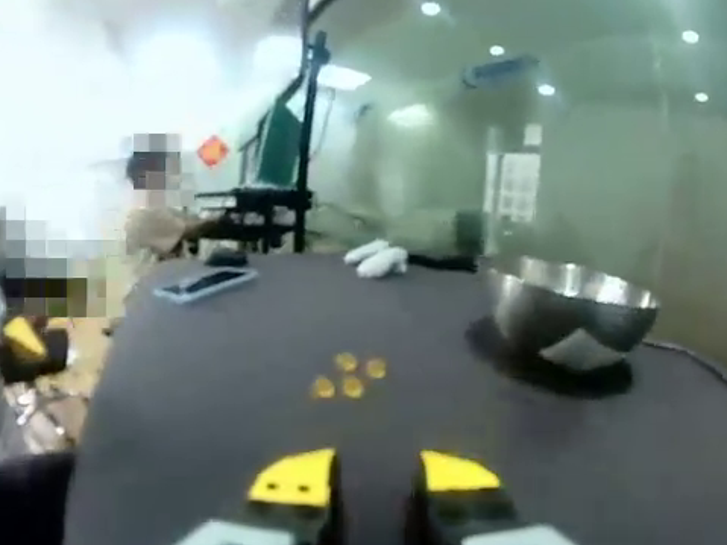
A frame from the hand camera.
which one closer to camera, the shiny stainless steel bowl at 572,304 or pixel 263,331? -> shiny stainless steel bowl at 572,304
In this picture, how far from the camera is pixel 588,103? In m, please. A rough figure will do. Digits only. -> 0.46
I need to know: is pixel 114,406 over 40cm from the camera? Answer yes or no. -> No
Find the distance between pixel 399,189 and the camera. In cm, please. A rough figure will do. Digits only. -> 104
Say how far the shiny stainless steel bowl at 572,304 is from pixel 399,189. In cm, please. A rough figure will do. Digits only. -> 90
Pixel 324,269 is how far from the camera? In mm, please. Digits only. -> 631
